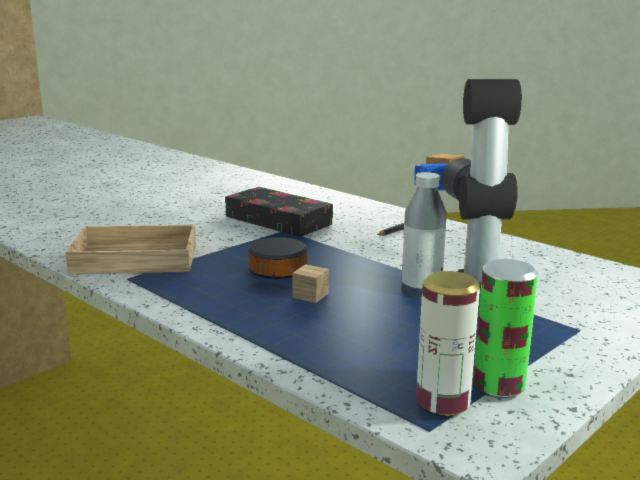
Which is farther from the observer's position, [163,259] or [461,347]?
[163,259]

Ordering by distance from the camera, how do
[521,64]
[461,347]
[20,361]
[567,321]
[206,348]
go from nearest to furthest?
[461,347], [206,348], [567,321], [20,361], [521,64]

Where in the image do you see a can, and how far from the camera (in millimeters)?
(276, 257), 1045 millimeters

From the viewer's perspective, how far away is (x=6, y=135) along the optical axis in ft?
6.531

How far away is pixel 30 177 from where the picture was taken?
1.583 meters

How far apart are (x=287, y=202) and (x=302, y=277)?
32.2 centimetres

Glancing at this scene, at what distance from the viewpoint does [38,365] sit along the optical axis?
8.127ft

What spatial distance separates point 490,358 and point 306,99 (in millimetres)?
3276

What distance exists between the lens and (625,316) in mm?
952

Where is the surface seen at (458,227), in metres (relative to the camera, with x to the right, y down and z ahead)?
(0.236, -0.021, 1.285)

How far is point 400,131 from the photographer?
4.016 m

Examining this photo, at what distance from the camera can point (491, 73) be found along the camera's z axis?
3.966 meters

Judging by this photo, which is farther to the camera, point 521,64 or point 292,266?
point 521,64

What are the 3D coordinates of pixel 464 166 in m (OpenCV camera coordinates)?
(0.207, -0.105, 1.079)

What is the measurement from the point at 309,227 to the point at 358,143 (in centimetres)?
282.6

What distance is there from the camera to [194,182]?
5.094 ft

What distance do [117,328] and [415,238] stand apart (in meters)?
2.057

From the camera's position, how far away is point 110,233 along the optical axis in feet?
3.845
